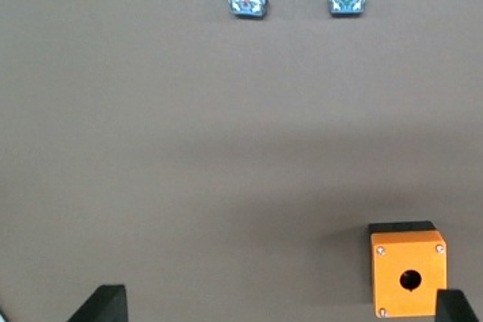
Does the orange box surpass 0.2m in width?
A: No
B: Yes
A
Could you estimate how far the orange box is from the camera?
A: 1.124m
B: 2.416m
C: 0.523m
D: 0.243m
C
